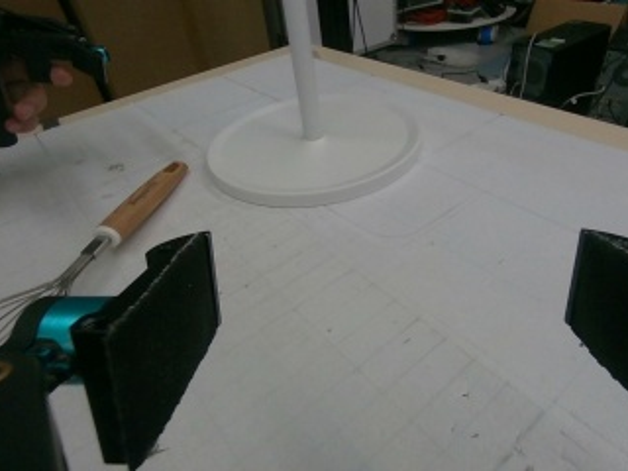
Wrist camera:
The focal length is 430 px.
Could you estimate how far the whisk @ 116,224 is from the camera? 0.323 meters
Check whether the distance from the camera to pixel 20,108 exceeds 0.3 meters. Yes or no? yes
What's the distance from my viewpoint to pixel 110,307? 0.070 meters
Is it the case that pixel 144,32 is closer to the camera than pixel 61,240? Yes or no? no
